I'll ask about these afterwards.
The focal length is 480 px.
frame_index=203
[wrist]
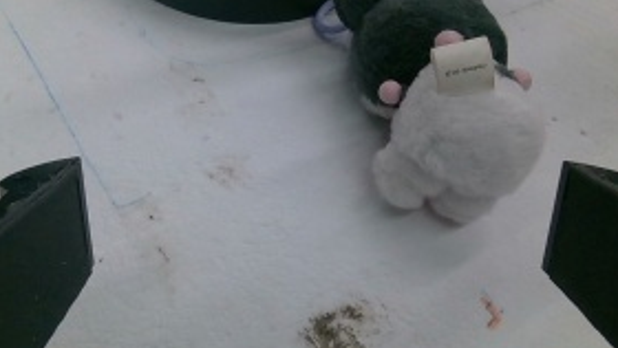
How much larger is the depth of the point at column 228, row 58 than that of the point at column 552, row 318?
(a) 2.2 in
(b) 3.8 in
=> a
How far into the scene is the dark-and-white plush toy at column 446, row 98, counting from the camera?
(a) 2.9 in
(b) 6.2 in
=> b
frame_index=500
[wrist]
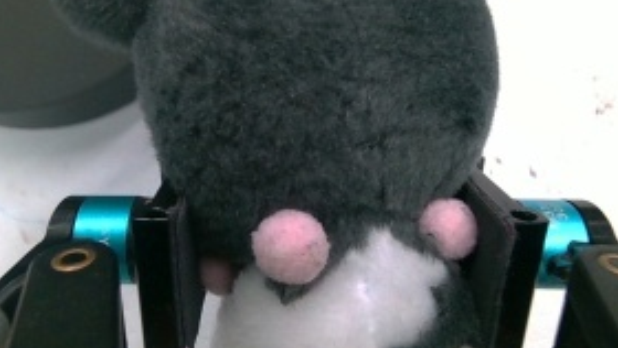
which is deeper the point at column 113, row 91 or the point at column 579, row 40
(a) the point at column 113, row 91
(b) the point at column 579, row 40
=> b
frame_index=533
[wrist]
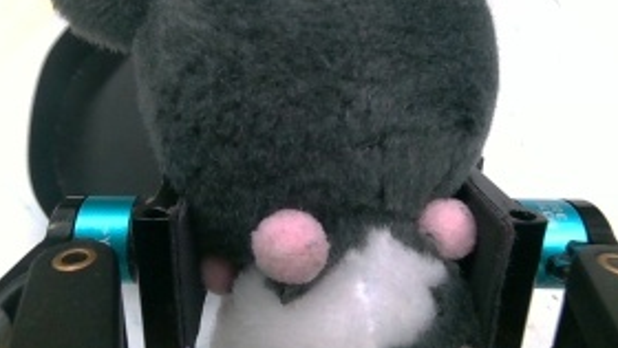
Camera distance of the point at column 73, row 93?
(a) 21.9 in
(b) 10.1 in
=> b
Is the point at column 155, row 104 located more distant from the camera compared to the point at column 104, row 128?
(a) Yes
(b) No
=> b
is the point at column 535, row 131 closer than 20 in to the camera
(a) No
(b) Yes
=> b
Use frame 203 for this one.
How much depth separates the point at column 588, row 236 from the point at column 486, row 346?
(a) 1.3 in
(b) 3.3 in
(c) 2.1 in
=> b
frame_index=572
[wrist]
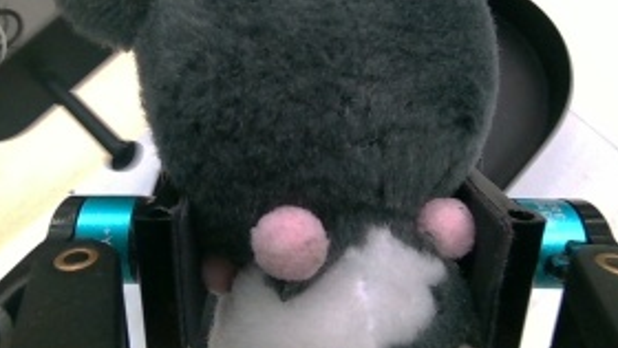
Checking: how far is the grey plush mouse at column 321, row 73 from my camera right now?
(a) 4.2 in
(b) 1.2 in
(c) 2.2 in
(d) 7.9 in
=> c
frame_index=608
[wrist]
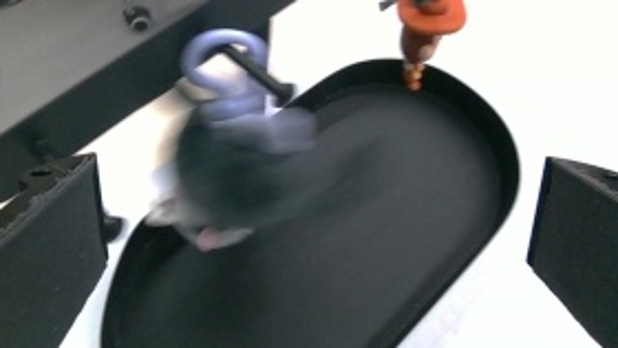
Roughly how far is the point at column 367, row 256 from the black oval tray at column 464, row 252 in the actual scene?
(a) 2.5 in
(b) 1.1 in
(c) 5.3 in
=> a
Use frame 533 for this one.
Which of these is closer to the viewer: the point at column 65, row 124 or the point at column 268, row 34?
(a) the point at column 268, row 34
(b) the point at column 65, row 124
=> a
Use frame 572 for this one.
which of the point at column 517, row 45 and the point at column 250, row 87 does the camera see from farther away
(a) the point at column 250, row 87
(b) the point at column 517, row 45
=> b
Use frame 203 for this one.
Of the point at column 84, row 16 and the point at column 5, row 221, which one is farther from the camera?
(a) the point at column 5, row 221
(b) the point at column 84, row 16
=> b
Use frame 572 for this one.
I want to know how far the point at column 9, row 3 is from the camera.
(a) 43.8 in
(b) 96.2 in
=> a
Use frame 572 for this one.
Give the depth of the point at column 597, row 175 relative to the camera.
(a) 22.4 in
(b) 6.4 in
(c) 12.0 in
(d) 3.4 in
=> c
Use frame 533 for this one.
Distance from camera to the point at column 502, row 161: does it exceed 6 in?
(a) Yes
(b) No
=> a
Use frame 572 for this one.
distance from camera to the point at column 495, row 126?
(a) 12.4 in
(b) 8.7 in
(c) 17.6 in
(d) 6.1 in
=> a
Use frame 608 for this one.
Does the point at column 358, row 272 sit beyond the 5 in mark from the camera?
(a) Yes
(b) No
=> a
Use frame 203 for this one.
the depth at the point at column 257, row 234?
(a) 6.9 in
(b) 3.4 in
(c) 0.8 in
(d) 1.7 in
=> a
